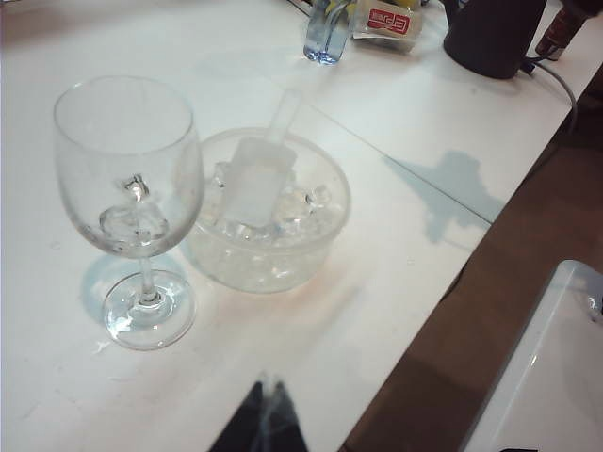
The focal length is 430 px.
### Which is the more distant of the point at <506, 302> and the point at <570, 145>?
The point at <570, 145>.

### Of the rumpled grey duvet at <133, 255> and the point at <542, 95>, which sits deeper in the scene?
Not found.

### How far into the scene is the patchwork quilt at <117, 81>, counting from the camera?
Not in the image.

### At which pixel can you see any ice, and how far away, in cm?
<294, 203>, 42.3 centimetres

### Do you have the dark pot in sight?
Yes.

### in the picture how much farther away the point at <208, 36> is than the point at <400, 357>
Roughly 27.5 centimetres.

